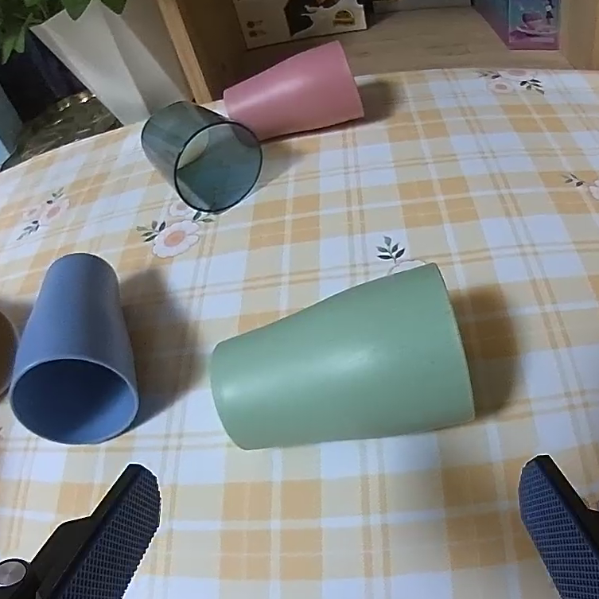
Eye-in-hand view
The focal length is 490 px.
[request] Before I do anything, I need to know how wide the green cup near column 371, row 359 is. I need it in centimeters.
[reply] My estimate is 6.0 centimeters.
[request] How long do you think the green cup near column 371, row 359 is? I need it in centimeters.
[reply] It measures roughly 10.5 centimeters.
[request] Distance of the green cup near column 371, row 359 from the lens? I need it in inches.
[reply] It's about 7.4 inches away.
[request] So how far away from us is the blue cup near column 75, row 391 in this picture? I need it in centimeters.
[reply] Roughly 26.6 centimeters from the viewpoint.
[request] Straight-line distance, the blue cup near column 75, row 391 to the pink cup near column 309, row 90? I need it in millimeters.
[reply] Around 280 millimeters.
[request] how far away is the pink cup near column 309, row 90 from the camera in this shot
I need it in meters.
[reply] 0.353 meters.
